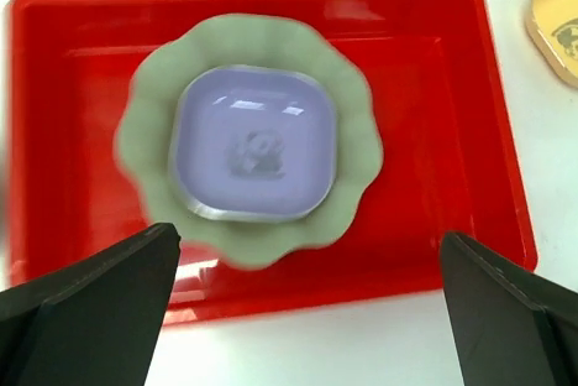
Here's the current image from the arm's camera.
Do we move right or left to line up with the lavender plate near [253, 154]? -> Left
